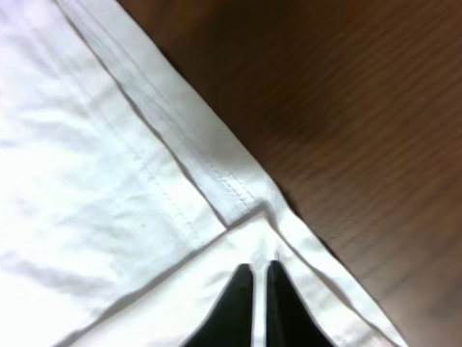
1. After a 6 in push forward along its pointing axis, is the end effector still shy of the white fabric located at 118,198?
no
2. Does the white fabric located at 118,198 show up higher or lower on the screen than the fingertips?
higher
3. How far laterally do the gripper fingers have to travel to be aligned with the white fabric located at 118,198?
7.0 cm left
